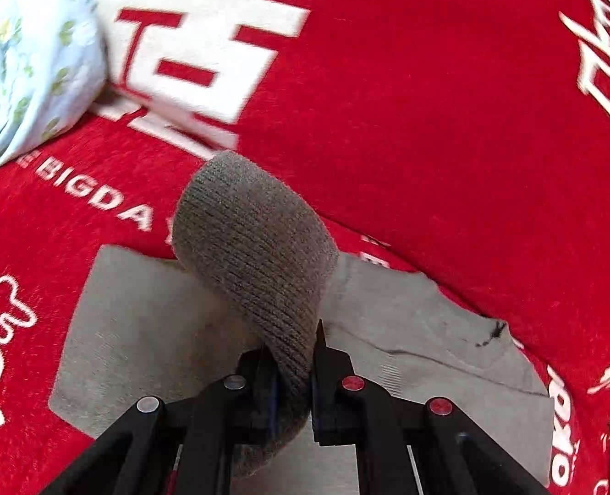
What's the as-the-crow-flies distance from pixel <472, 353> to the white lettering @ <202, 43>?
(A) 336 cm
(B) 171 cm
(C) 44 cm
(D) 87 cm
(C) 44 cm
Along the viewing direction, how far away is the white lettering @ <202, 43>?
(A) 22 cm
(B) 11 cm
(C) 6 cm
(A) 22 cm
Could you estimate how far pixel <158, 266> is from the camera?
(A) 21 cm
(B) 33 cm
(A) 21 cm
